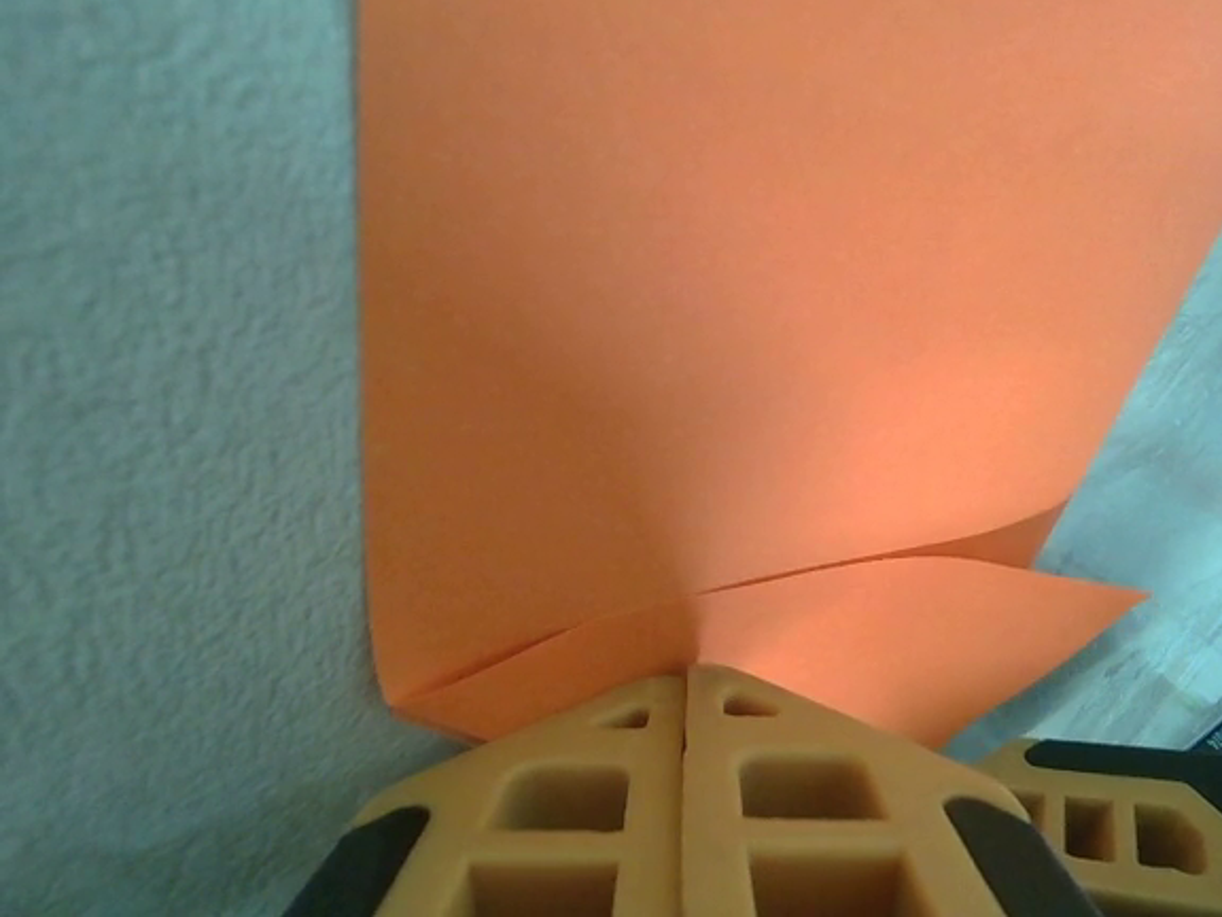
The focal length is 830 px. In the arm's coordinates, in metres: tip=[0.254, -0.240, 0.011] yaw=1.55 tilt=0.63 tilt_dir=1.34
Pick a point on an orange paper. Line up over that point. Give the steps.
Orange paper: at (790, 221)
Where the gripper would land: (676, 703)
Error right in the image ≈ 0.010 m
Error up in the image ≈ 0.055 m
Image right, in the arm's axes = (cos(yaw), sin(yaw)) = (cos(1.55), sin(1.55)) = (0.021, 1.000)
Image up, in the arm's axes = (-sin(yaw), cos(yaw)) = (-1.000, 0.021)
Move = error right × image right + error up × image up = 0.010 × (0.021, 1.000) + 0.055 × (-1.000, 0.021) = (-0.055, 0.011) m
New position = tip + move = (0.254, -0.240) + (-0.055, 0.011) = (0.199, -0.229) m
Distance to move = √((-0.055)² + 0.011²) = 0.056 m
Lined up already (within 0.02 m)? 0.056 ≥ 0.02, so no
